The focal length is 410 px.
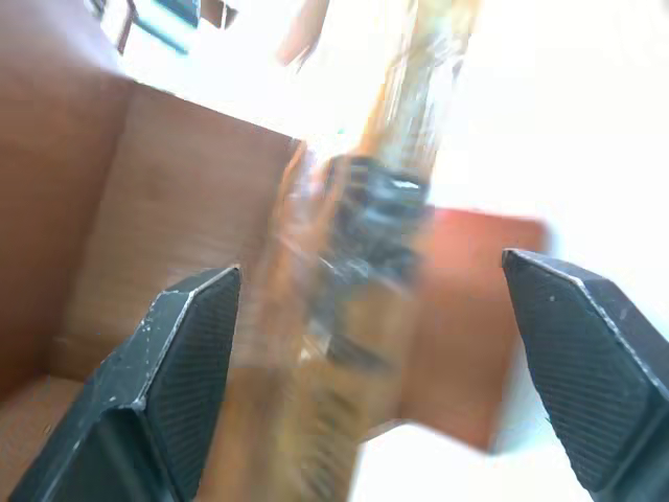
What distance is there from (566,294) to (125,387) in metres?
0.078

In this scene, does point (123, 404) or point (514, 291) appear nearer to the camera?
point (123, 404)

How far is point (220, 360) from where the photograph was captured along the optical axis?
89 millimetres

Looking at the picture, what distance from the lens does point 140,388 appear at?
6.0 centimetres

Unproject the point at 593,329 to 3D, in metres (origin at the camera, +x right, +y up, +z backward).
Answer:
(0.044, -0.013, -0.070)

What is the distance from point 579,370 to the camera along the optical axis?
0.242ft

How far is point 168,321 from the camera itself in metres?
0.072

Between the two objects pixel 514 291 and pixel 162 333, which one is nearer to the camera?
pixel 162 333

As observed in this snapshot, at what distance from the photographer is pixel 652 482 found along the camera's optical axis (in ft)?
0.205

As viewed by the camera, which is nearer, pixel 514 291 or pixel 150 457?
pixel 150 457

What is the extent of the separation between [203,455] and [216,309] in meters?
0.028

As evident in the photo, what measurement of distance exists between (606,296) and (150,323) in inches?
3.24

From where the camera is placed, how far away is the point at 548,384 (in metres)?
0.084

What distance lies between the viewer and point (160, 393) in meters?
0.063

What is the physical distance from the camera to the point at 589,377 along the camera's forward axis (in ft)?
0.234

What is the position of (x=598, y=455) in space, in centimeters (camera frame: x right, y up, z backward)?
(4.5, -3.5, -7.0)

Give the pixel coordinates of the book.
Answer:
(355, 273)
